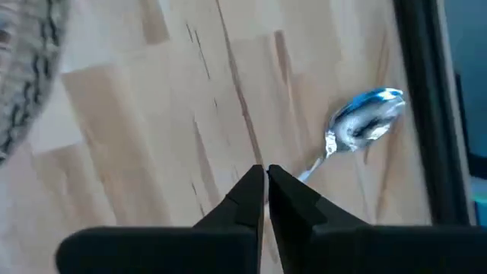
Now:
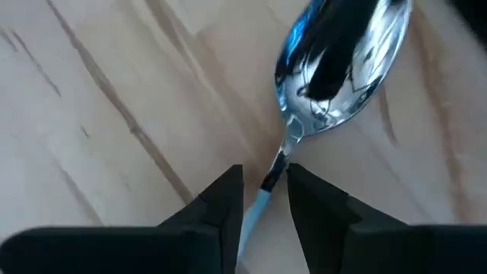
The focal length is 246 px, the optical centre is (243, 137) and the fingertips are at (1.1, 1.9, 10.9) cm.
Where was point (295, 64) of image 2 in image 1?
[347, 115]
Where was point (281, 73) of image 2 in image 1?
[339, 119]
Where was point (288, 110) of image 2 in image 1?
[333, 136]
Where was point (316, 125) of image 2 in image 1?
[344, 149]
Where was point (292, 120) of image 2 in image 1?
[334, 143]
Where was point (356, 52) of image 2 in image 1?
[375, 122]
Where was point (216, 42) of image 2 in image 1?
[307, 84]
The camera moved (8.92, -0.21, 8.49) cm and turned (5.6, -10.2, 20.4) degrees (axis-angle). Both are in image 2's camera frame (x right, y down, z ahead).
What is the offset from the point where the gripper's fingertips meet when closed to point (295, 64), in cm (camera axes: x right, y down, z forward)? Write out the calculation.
Match in image 1: (347, 115)
Lens distortion: small
Without the rotation = (347, 115) rotated by (-5.6, 10.2, -20.4) degrees = (389, 92)
Parallax in x = 389 − 295 = 94 px
Pixels from centre = 389 − 243 = 146 px
Depth = (focal length × move right − pixels from centre × move ahead) / parallax = (246 × 8.92 − 146 × 8.49) / 94 = (2194.32 − 1239.54) / 94 = 954.78 / 94 = 10.2 cm
Right of the camera = (x − centre x) × depth / focal length = (295 − 243) × 10.2 / 246 = 2.2 cm
Down from the camera = (y − centre y) × depth / focal length = (64 − 137) × 10.2 / 246 = -3.0 cm
From the fingertips = (right, down, depth) − fingertips = (2.2, -3.0, 10.2) − (1.1, 1.9, 10.9) = (1.1, -4.9, -0.7) cm
Would closing now pinch that exact spot? no
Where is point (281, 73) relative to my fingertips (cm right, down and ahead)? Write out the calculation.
Match in image 1: (339, 119)
Lens distortion: small
Without the rotation = (339, 119) rotated by (-5.6, 10.2, -20.4) degrees = (382, 99)
Parallax in x = 382 − 281 = 101 px
Pixels from centre = 382 − 243 = 139 px
Depth = (focal length × move right − pixels from centre × move ahead) / parallax = (246 × 8.92 − 139 × 8.49) / 101 = (2194.32 − 1180.11) / 101 = 1014.21 / 101 = 10.0 cm
Right of the camera = (x − centre x) × depth / focal length = (281 − 243) × 10.0 / 246 = 1.5 cm
Down from the camera = (y − centre y) × depth / focal length = (73 − 137) × 10.0 / 246 = -2.6 cm
From the fingertips = (right, down, depth) − fingertips = (1.5, -2.6, 10.0) − (1.1, 1.9, 10.9) = (0.4, -4.5, -0.9) cm
Would closing now pinch that exact spot? no
